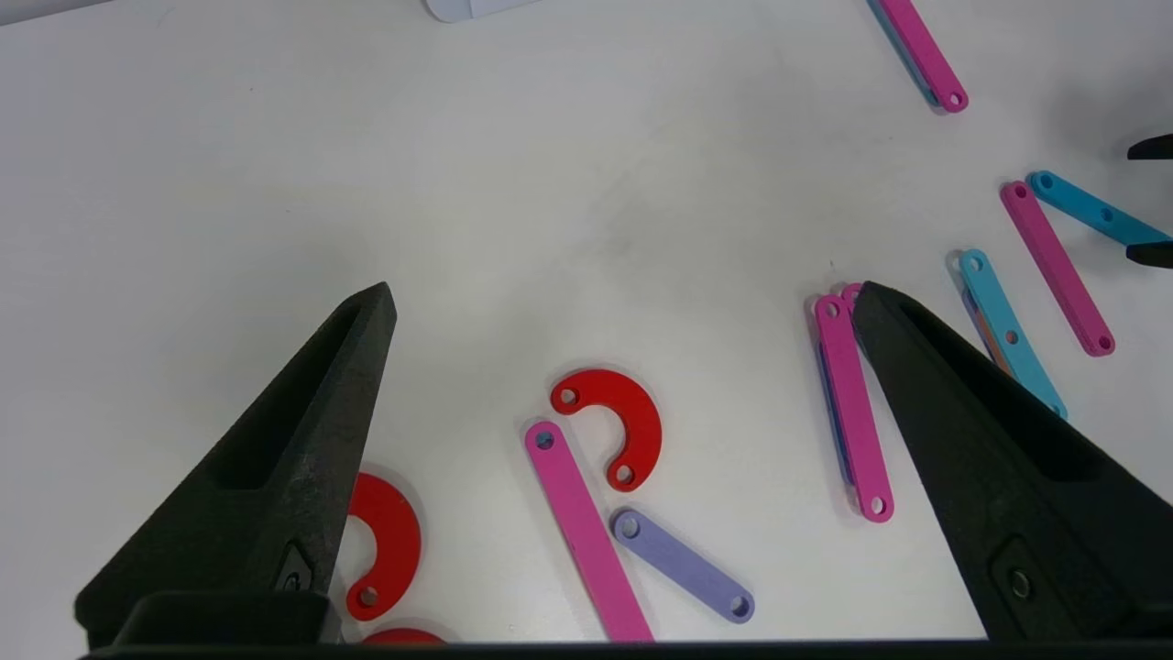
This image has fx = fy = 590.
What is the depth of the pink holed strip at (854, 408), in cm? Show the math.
Actual size ≈ 12.8 cm
Edges: (837, 296), (871, 521)
Size in pixels = √((871 − 837)² + (521 − 296)²) = 228 px
Distance from the camera = focal length × actual size ÷ size in pixels = 590 × 12.8 ÷ 228 = 33.1 cm
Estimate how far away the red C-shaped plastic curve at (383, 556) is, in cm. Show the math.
Actual size ≈ 6.0 cm
Edges: (383, 613), (385, 482)
Size in pixels = √((385 − 383)² + (613 − 482)²) = 131 px
Distance from the camera = focal length × actual size ÷ size in pixels = 590 × 6.0 ÷ 131 = 27.0 cm
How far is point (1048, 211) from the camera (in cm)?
40.3
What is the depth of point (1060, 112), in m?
0.424
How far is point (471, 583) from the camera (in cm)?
29.1
